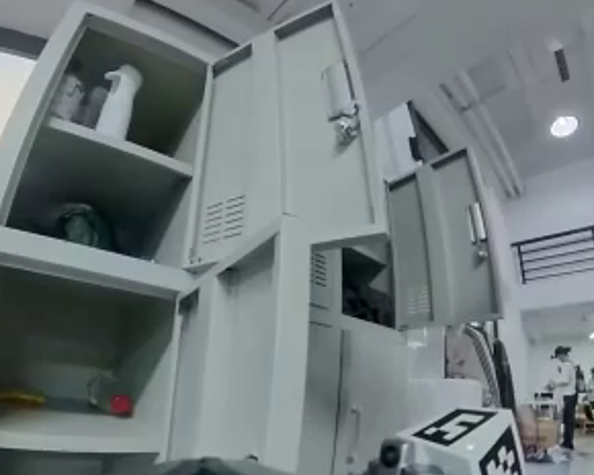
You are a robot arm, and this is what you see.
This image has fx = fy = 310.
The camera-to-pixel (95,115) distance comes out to 47.5 centimeters.
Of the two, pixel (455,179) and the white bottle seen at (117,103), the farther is pixel (455,179).
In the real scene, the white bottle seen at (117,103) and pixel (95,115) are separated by 4.7 centimeters, point to point.
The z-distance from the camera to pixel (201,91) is 61.0 centimeters.
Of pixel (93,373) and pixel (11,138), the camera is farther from pixel (93,373).
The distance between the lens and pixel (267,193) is 38.8 centimeters.
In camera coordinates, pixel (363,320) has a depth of 65.9 centimeters.
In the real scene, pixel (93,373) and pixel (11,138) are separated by 53.7 centimeters, point to point.
